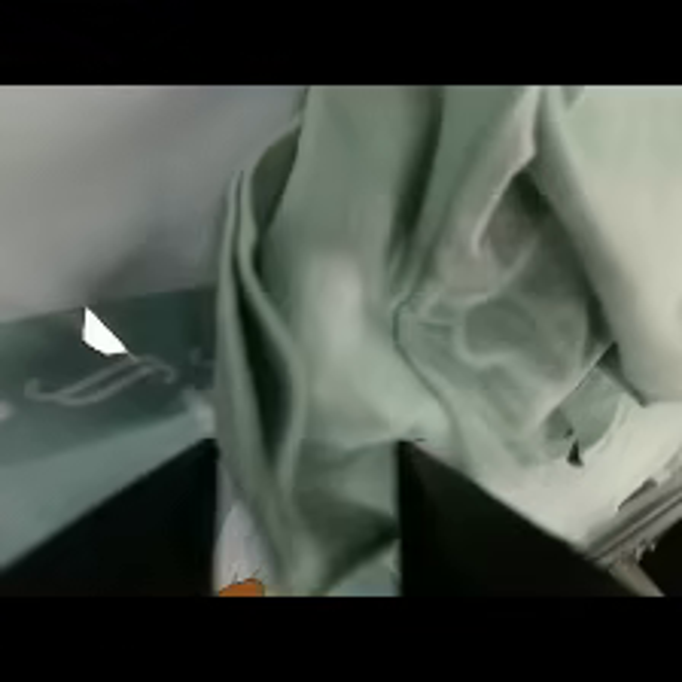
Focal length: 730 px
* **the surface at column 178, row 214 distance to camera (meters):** 0.148
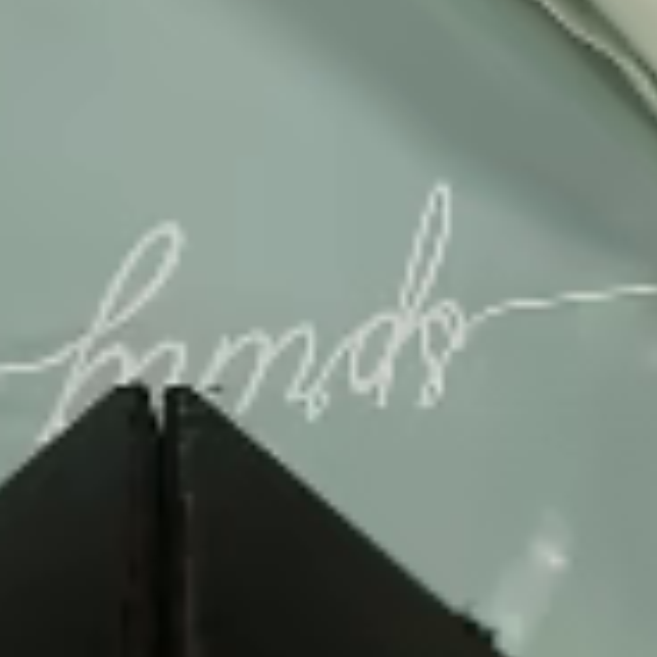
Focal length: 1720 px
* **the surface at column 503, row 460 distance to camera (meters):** 0.365
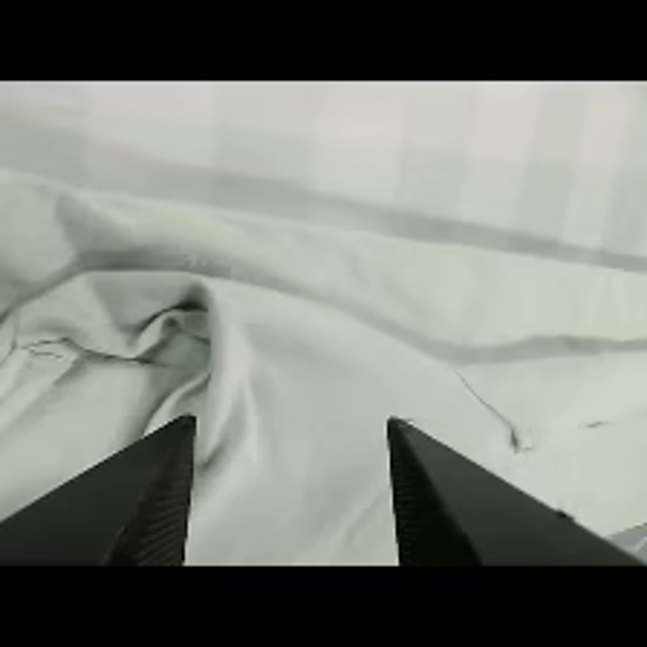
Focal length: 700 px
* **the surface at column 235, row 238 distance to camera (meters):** 0.236
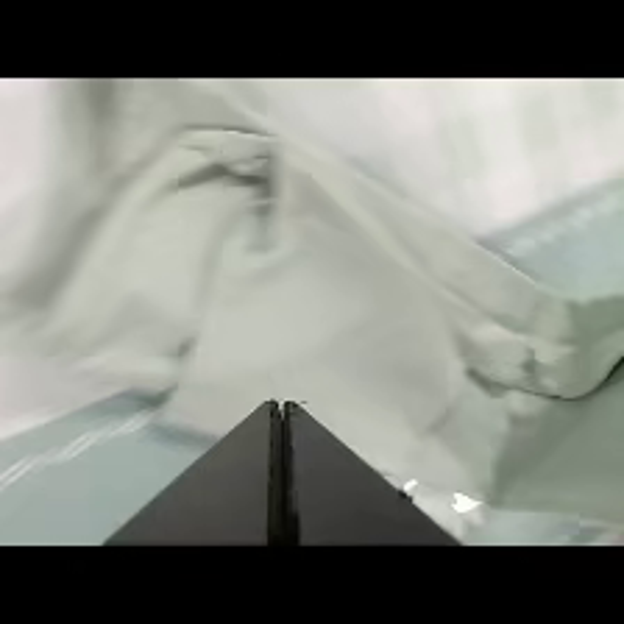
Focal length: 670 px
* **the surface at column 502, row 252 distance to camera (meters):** 0.475
